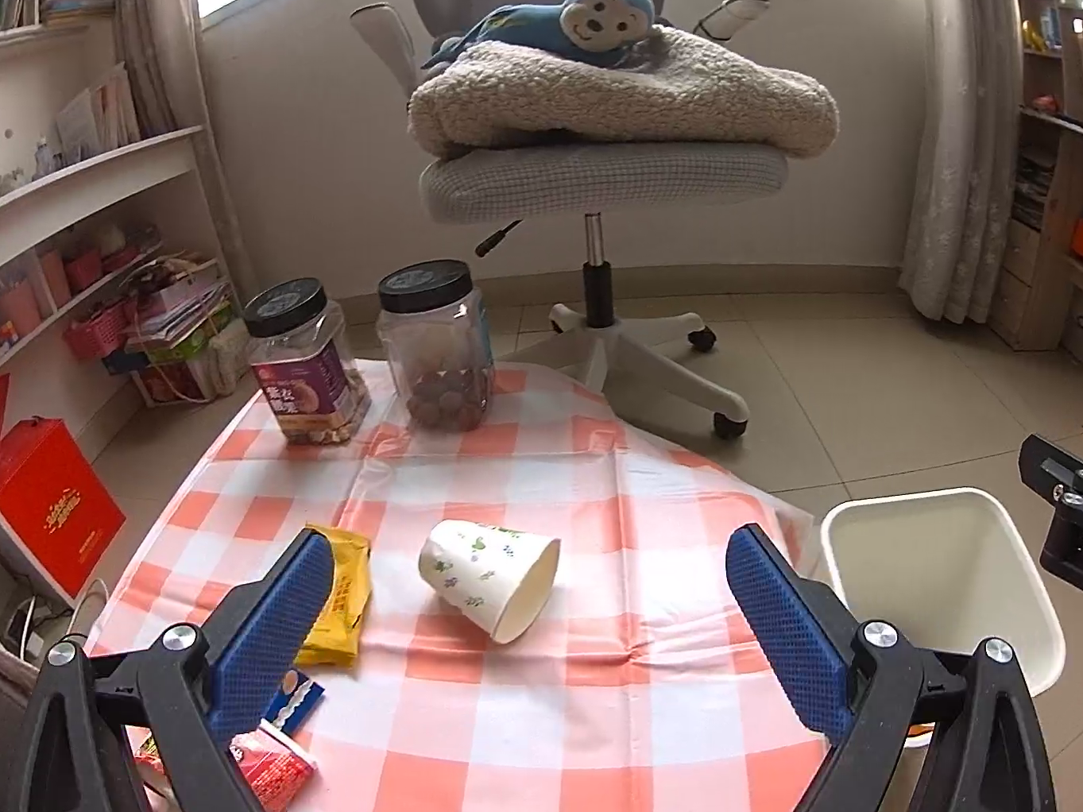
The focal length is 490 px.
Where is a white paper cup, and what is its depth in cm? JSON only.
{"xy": [489, 576], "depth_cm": 30.6}
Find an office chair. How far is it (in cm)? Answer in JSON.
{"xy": [605, 175], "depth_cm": 48.2}
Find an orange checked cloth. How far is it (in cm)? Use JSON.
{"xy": [541, 747], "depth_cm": 24.7}
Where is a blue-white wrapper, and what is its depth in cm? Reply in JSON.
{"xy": [295, 703], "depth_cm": 26.4}
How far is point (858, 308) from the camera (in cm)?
119.0
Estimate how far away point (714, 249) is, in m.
1.283
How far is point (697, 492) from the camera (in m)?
0.404
